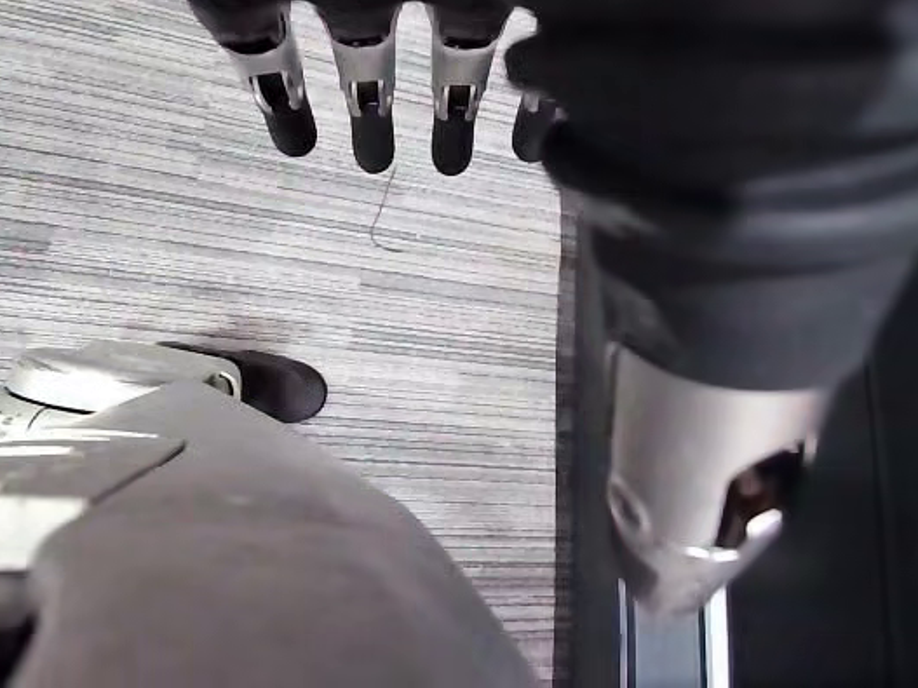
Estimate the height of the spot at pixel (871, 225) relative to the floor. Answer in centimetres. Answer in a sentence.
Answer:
It's 55.9 cm up.
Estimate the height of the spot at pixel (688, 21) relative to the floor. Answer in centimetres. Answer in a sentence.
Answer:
It's 56.2 cm up.
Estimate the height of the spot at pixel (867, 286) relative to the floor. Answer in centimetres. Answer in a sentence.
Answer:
It's 55.3 cm up.
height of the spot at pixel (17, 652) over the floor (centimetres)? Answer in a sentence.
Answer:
Its height is 51.1 cm.
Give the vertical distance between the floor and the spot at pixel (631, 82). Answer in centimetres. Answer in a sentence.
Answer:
It's 55.5 cm up.
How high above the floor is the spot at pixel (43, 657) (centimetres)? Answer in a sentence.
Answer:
It's 51.4 cm up.
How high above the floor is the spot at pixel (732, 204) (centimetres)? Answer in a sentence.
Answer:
It's 55.5 cm up.
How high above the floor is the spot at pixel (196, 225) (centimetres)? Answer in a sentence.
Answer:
It's 0.0 cm up.
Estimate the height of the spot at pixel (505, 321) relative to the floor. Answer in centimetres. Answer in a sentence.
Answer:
Its height is 0.0 cm.
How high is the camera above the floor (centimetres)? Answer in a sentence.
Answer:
It's 59.6 cm up.
